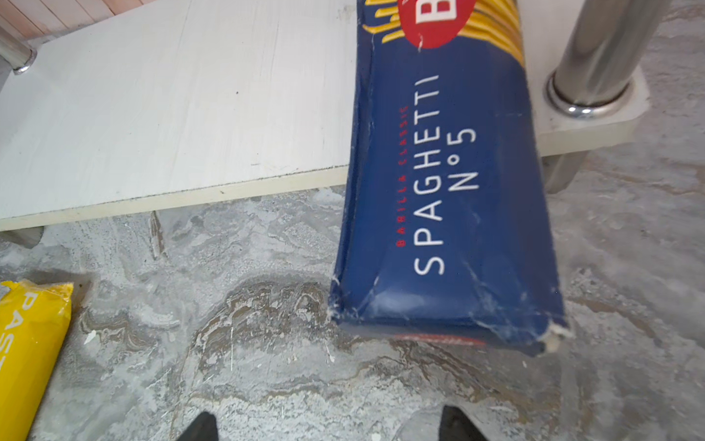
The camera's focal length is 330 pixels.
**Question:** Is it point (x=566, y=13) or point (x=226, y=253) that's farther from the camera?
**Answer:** Point (x=226, y=253)

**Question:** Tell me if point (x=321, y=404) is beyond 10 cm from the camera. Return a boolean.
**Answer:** True

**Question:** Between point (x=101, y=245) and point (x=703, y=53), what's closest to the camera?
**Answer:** Point (x=703, y=53)

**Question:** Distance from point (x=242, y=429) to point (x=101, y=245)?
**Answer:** 21 cm

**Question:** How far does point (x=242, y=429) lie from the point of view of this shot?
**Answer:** 19 cm

